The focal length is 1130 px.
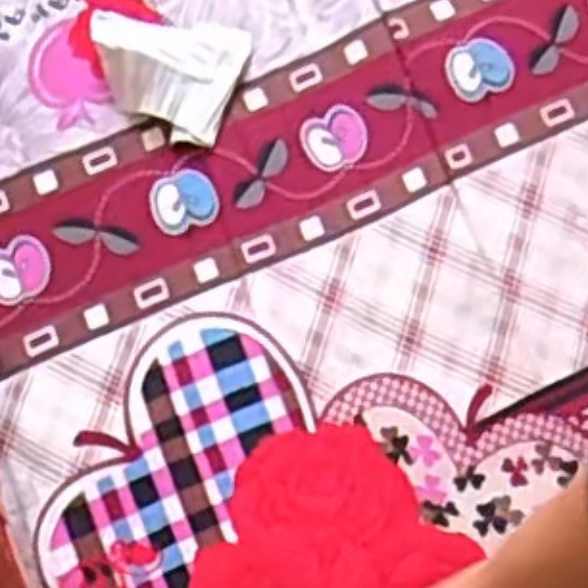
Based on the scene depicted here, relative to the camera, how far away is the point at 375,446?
935 mm

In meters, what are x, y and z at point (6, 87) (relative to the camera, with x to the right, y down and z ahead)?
(-0.254, -0.182, 1.022)

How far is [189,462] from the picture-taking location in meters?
0.925

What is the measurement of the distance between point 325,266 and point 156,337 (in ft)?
0.514

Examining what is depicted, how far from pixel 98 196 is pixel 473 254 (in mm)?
327

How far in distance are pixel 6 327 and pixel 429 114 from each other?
411 millimetres

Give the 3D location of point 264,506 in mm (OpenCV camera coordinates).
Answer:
(-24, 174, 918)

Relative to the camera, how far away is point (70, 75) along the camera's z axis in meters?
1.013

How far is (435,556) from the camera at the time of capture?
908 mm

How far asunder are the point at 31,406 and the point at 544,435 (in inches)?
16.75

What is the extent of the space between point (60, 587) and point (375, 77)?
0.514 metres

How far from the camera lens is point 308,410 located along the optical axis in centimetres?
94.2

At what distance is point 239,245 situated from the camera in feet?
3.217

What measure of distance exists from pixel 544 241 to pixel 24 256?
0.445 meters

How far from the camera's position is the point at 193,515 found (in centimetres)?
91.0

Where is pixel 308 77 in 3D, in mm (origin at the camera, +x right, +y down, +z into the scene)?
(13, -192, 1026)

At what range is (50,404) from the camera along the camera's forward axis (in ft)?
3.071

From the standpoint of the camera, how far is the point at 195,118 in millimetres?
1001
